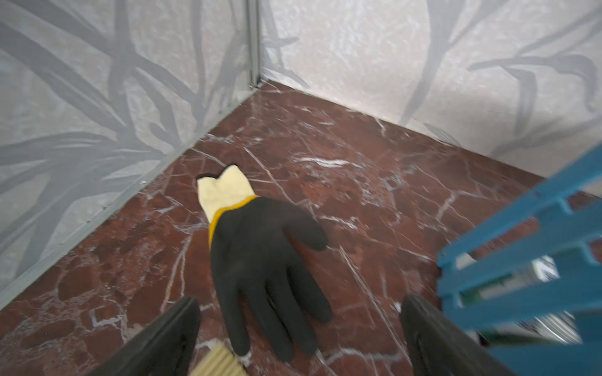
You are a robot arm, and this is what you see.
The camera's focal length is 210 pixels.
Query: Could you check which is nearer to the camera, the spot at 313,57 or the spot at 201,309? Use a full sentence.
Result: Of the spot at 201,309 and the spot at 313,57, the one nearer the lens is the spot at 201,309.
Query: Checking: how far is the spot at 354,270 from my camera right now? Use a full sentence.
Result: Along the camera's viewing axis, the spot at 354,270 is 10.5 in out.
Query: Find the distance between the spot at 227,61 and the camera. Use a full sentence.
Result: In camera coordinates, the spot at 227,61 has a depth of 18.2 in.
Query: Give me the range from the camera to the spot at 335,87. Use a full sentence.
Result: Relative to the camera, the spot at 335,87 sits at a depth of 20.1 in.
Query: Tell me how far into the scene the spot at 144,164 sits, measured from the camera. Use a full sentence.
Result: The camera sees the spot at 144,164 at a depth of 14.5 in.
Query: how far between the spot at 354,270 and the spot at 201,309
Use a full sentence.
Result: Taking depth into account, the spot at 354,270 and the spot at 201,309 are 7.1 in apart.
